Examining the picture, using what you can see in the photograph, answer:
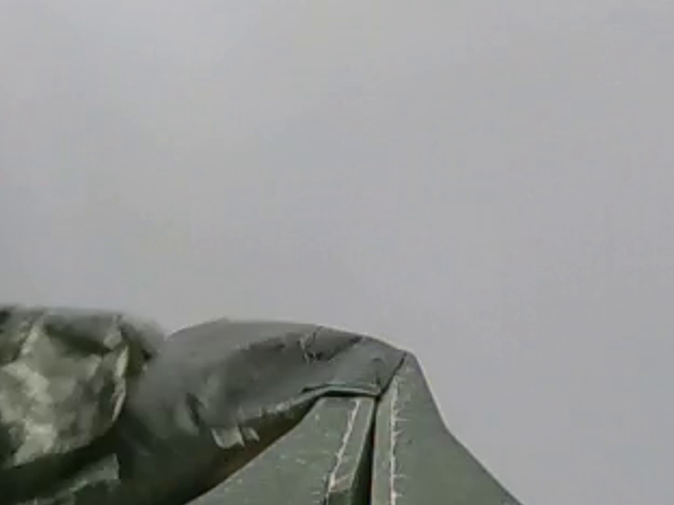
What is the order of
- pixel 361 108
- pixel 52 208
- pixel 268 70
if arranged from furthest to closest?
pixel 52 208 > pixel 268 70 > pixel 361 108

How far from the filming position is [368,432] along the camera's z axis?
10.6 centimetres

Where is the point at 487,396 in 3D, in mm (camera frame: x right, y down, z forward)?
(86, 82, 480)

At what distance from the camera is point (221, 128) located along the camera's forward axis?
22.74 inches

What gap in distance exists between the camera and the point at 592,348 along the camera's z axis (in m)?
0.451

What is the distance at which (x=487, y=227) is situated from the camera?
46.6 cm

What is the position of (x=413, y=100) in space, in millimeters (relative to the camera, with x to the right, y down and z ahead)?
(44, -87, 487)

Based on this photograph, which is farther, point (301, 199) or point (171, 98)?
point (171, 98)

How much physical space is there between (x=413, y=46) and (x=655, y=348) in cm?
21.6

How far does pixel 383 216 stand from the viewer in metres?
0.502

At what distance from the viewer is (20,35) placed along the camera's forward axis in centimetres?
70.3

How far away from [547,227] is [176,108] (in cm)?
28.4

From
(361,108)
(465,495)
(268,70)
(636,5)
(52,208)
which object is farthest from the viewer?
(52,208)

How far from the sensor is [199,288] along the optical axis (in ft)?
1.955

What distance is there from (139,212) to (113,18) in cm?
14.4

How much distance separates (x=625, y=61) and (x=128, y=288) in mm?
389

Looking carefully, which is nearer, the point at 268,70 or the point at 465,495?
the point at 465,495

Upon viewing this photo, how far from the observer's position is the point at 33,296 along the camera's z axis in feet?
2.315

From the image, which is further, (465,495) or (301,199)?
(301,199)

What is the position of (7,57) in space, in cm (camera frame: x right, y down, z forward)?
(-26.6, -15.9, 71.6)

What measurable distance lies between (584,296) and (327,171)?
0.175 m

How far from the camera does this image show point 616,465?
1.487 feet

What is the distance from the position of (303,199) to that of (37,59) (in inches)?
11.37
